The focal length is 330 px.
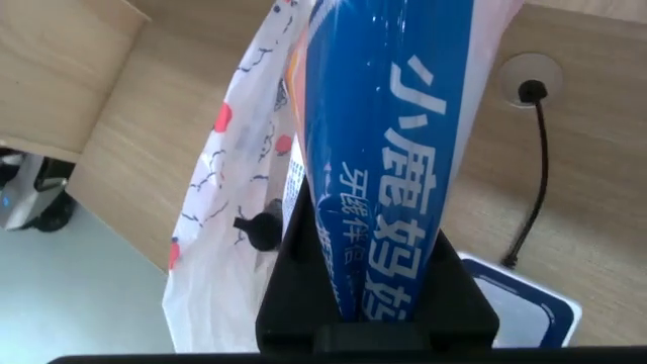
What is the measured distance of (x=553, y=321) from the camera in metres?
0.240

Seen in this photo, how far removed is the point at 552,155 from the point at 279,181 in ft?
0.921

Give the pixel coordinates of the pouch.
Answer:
[389,142]

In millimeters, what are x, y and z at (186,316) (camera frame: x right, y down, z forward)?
(-126, 127, 307)

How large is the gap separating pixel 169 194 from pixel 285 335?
44.9 cm

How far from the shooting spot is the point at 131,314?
1.321 metres

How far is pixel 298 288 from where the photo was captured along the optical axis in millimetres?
77

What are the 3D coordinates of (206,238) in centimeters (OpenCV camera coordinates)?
(-11.1, 5.5, 31.8)

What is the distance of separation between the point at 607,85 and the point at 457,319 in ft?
1.170

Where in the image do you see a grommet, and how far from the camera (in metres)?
(532, 74), 0.335 metres

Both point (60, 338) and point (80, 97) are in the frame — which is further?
point (60, 338)

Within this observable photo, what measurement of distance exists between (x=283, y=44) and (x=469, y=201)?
23.4cm

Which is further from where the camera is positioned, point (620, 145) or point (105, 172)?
point (105, 172)

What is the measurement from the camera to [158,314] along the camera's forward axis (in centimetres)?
127.6

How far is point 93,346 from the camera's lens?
1.330 metres

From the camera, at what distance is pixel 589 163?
0.302m

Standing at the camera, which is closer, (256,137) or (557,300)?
(557,300)

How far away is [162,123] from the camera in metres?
0.502

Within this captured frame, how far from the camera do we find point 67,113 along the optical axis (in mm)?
541
